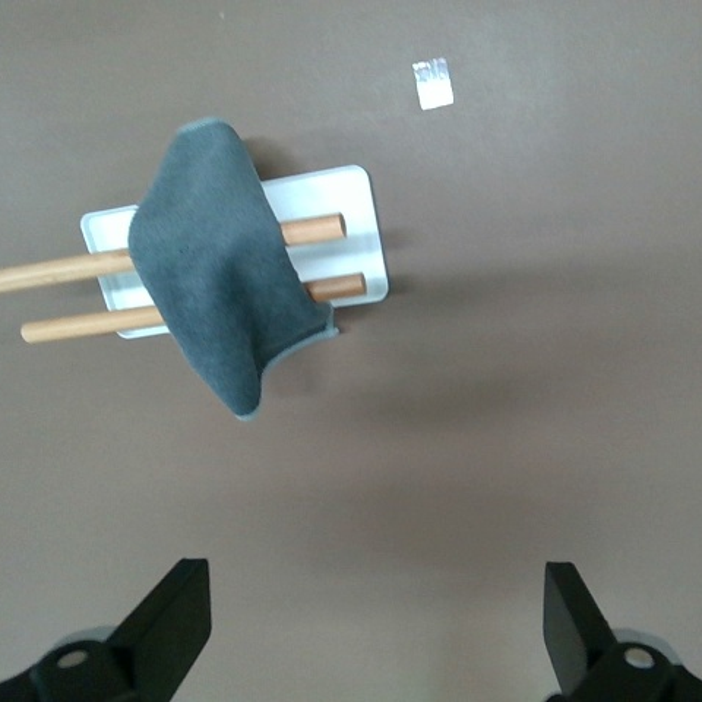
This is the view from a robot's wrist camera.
Is the separation between the small white tag and the tool tip below 60 centimetres? yes
If I wanted my jaws lined up with the small soft charcoal-grey cloth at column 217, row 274, how far would I slide sideways, in centimetres? No need to be exact. left: 10 centimetres
What is the projected distance from the fingertips to the small soft charcoal-grey cloth along the approach direction, in centimetres? No need to be exact. around 17 centimetres
